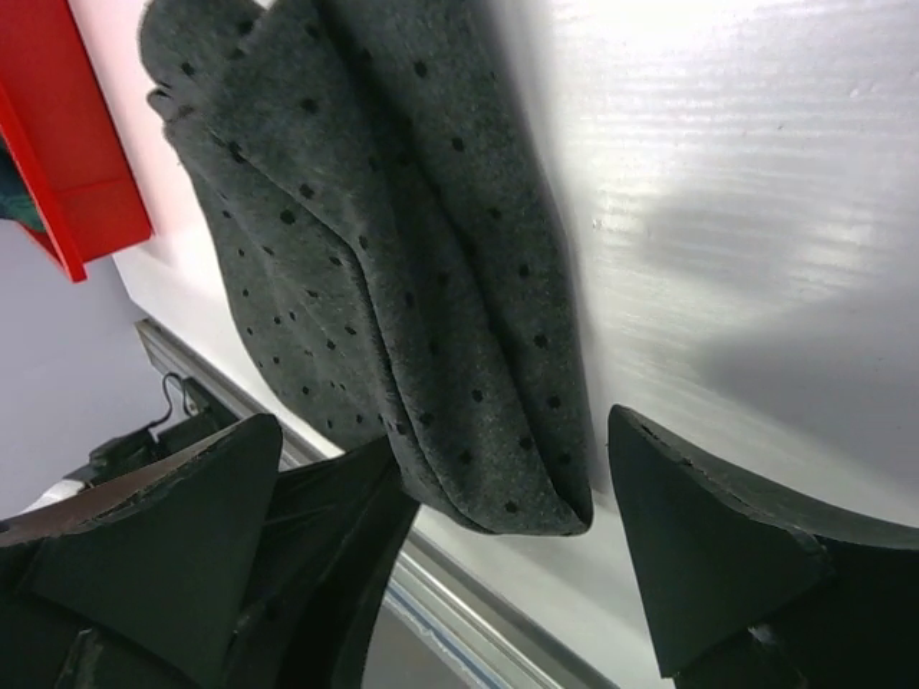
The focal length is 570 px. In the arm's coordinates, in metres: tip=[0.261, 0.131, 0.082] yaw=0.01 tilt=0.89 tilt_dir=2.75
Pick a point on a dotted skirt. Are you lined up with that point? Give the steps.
Dotted skirt: at (431, 287)
Going straight down, the gripper lands at: (567, 351)
Gap right in the image: about -0.034 m
Gap up in the image: about 0.018 m
Image right, in the arm's axes = (cos(yaw), sin(yaw)) = (cos(0.01), sin(0.01)) = (1.000, 0.010)
Image up, in the arm's axes = (-sin(yaw), cos(yaw)) = (-0.010, 1.000)
Move = gap right * image right + gap up * image up = -0.034 * (1.000, 0.010) + 0.018 * (-0.010, 1.000) = (-0.034, 0.018) m
Goal = tip + move = (0.261, 0.131) + (-0.034, 0.018) = (0.227, 0.149) m
Length of the move = sqrt((-0.034)^2 + 0.018^2) = 0.038 m
Lined up (within 0.02 m)? 0.038 >= 0.02, so no
